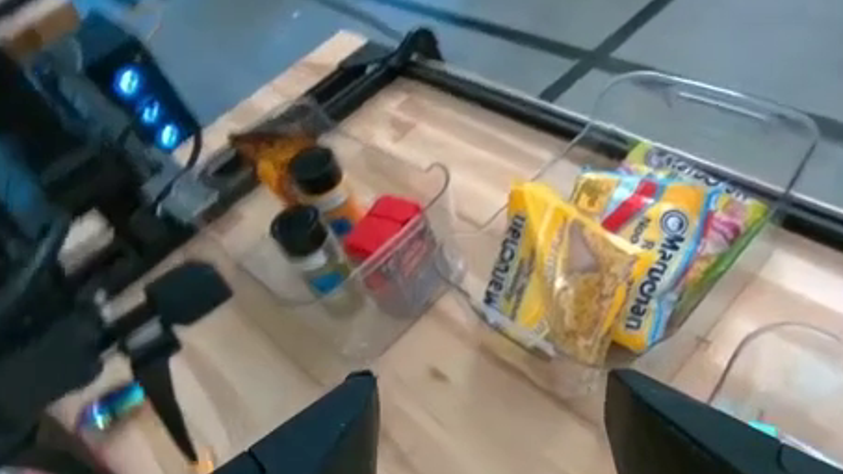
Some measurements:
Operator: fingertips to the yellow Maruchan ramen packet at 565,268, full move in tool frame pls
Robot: 6.7cm to the right; 6.7cm down; 29.3cm forward
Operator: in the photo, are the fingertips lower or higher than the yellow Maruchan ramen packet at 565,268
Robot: lower
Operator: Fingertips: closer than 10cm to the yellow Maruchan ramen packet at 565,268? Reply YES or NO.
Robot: NO
